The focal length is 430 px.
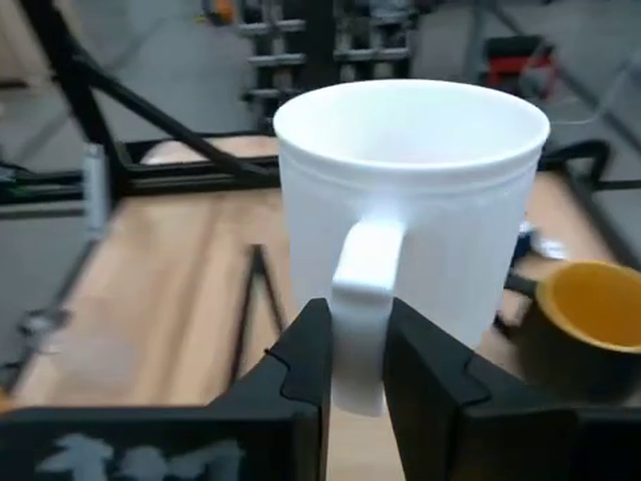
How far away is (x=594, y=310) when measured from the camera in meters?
0.353

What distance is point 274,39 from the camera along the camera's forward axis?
212.0 centimetres

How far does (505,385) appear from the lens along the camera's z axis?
63mm

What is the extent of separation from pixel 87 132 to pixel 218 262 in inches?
11.84

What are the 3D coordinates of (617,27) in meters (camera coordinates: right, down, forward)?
(2.486, -1.782, 3.632)

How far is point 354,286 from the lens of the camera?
9.2 centimetres

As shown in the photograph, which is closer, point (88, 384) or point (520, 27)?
point (88, 384)

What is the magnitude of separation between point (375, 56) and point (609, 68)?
6.644 feet

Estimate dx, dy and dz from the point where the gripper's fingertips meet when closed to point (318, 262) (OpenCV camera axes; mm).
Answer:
(-9, -13, 22)

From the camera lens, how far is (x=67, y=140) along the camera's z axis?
279.5 cm

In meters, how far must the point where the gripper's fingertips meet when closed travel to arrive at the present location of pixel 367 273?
0.020

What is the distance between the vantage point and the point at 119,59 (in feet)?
12.583

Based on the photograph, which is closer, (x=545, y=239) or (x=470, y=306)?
(x=470, y=306)

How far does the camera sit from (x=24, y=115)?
124.54 inches

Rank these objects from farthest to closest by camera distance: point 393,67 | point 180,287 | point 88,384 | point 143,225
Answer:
point 393,67 > point 143,225 > point 180,287 > point 88,384

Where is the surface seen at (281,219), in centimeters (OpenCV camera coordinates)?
(-6.1, -3.2, 66.8)

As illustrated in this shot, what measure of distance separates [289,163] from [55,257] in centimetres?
219.6

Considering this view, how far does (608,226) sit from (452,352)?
0.613 meters

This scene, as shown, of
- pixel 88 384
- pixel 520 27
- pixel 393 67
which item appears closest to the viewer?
pixel 88 384

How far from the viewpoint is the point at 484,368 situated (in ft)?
0.225

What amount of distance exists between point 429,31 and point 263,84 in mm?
1998

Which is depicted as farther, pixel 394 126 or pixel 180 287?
pixel 180 287

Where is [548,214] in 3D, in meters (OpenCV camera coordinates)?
(0.328, -0.037, 0.626)

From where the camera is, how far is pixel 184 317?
538 millimetres

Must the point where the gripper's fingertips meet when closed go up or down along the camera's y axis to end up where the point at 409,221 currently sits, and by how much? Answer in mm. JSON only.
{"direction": "up", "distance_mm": 24}

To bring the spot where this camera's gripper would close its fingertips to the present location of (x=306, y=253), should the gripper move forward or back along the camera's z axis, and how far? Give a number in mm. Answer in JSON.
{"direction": "forward", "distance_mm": 27}

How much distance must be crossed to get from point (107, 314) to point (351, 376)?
538 millimetres
